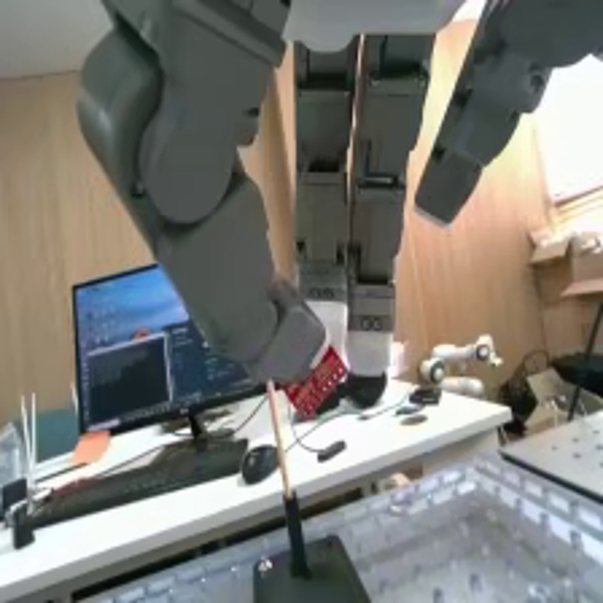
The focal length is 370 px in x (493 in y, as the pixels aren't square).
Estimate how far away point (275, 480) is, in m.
0.66
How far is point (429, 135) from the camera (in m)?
2.77
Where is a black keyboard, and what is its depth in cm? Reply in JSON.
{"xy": [179, 467], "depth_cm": 81.1}
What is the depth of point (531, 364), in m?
2.79
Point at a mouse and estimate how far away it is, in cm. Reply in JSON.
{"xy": [259, 464], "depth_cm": 67.9}
